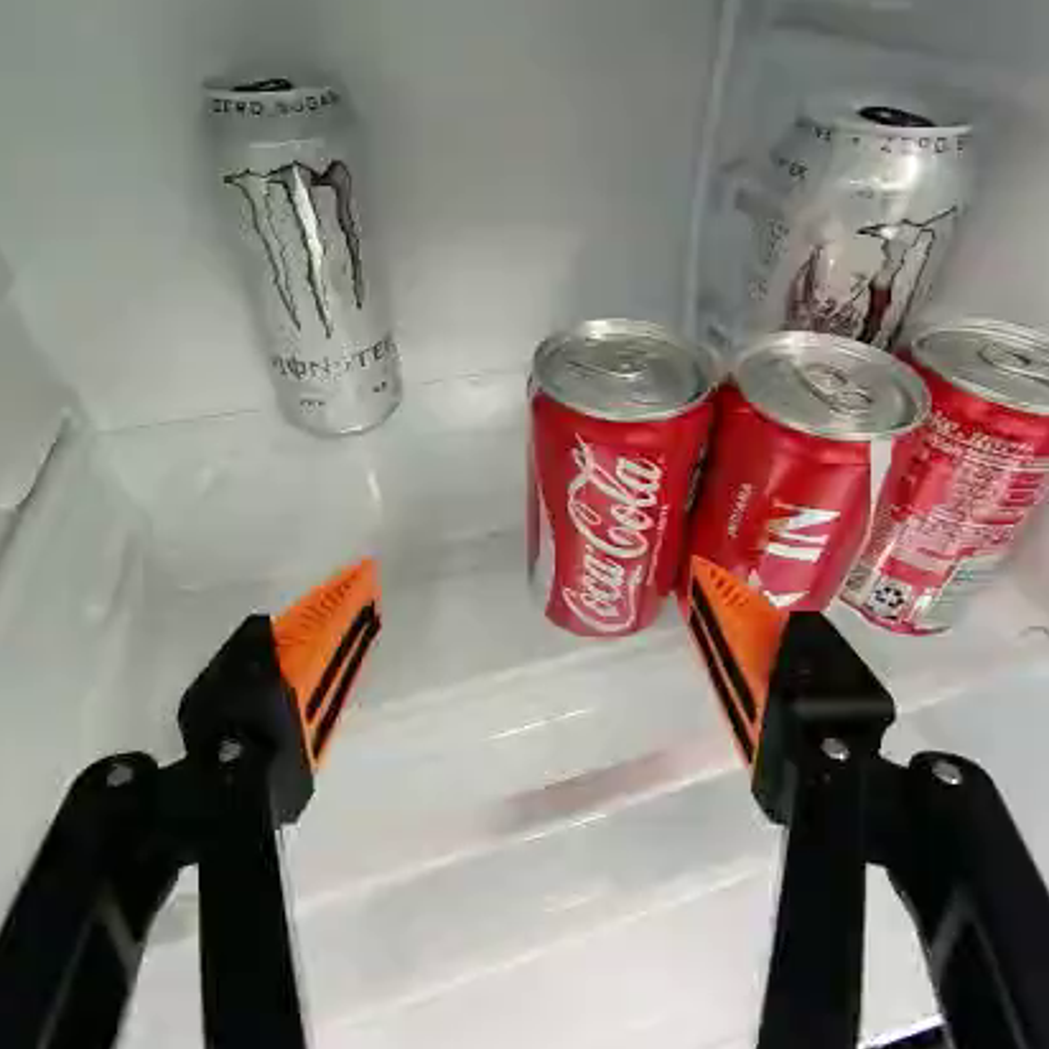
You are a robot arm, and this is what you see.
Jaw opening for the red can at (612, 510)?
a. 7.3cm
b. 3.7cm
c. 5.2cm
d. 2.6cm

c

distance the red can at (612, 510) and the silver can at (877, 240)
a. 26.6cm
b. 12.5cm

b

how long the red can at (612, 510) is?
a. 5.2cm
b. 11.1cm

b

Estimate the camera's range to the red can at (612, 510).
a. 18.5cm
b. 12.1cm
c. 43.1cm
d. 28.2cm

a

